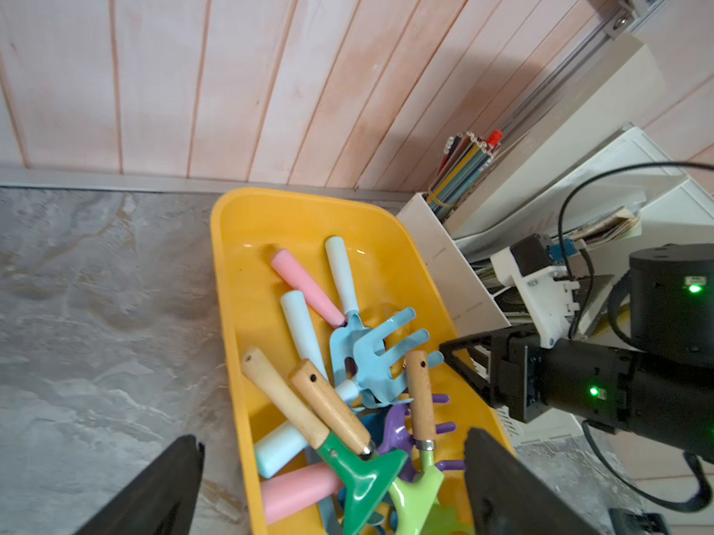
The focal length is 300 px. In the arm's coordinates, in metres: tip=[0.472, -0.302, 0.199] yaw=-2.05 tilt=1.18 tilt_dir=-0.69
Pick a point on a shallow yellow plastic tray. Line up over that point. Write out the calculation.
Shallow yellow plastic tray: at (263, 221)
Going straight down, the gripper lands at: (247, 477)
Error right in the picture ≈ -0.016 m (as if seen from straight overhead; perspective puts the point's pixel right of the landing spot)
Error up in the picture ≈ 0.206 m
Picture right, in the arm's axes = (cos(yaw), sin(yaw)) = (cos(-2.05), sin(-2.05)) = (-0.461, -0.887)
Picture up, in the arm's axes = (-sin(yaw), cos(yaw)) = (0.887, -0.461)
Move = error right · picture right + error up · picture up = -0.016 · (-0.461, -0.887) + 0.206 · (0.887, -0.461) = (0.190, -0.081) m
Goal = tip + move = (0.472, -0.302) + (0.190, -0.081) = (0.662, -0.383) m
Length of the move = √(0.190² + (-0.081)²) = 0.207 m
Already lined up (within 0.02 m)? 0.207 ≥ 0.02, so no
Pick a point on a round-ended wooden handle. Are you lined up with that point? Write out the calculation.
Round-ended wooden handle: at (257, 366)
Going straight down, the gripper lands at: (247, 477)
Error right in the picture ≈ 0.001 m
Error up in the picture ≈ 0.068 m
Picture right, in the arm's axes = (cos(yaw), sin(yaw)) = (cos(-2.05), sin(-2.05)) = (-0.461, -0.887)
Picture up, in the arm's axes = (-sin(yaw), cos(yaw)) = (0.887, -0.461)
Move = error right · picture right + error up · picture up = 0.001 · (-0.461, -0.887) + 0.068 · (0.887, -0.461) = (0.060, -0.032) m
Goal = tip + move = (0.472, -0.302) + (0.060, -0.032) = (0.532, -0.334) m
Length of the move = √(0.060² + (-0.032)²) = 0.068 m
Lined up (within 0.02 m)? 0.068 ≥ 0.02, so no
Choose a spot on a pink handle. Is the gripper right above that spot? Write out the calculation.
Pink handle: at (287, 266)
Going straight down, the gripper lands at: (247, 477)
Error right in the picture ≈ 0.019 m
Error up in the picture ≈ 0.176 m
Picture right, in the arm's axes = (cos(yaw), sin(yaw)) = (cos(-2.05), sin(-2.05)) = (-0.461, -0.887)
Picture up, in the arm's axes = (-sin(yaw), cos(yaw)) = (0.887, -0.461)
Move = error right · picture right + error up · picture up = 0.019 · (-0.461, -0.887) + 0.176 · (0.887, -0.461) = (0.147, -0.098) m
Goal = tip + move = (0.472, -0.302) + (0.147, -0.098) = (0.619, -0.400) m
Length of the move = √(0.147² + (-0.098)²) = 0.177 m
Lined up (within 0.02 m)? 0.177 ≥ 0.02, so no
